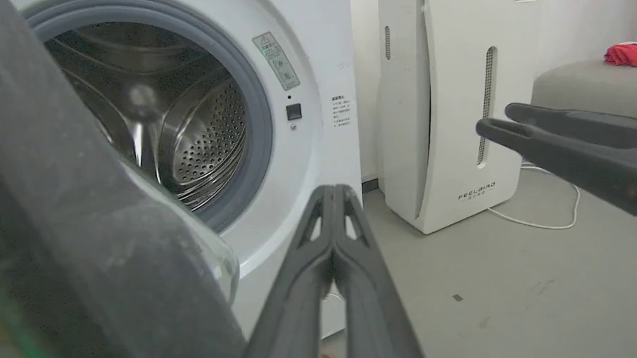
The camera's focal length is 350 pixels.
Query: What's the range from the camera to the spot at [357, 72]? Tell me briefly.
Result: That's 1046 mm.
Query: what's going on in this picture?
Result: a gripper is in front of an open front-loading washing machine, with a white boxy appliance standing on the grey floor beside it.
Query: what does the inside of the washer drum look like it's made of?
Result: it looks like shiny metal, probably stainless steel.
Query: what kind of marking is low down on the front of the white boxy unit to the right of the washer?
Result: small dark printed lettering
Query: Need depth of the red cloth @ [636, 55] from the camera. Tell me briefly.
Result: Around 1107 mm.
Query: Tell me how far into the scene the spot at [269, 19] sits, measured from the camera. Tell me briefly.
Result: Its depth is about 437 mm.
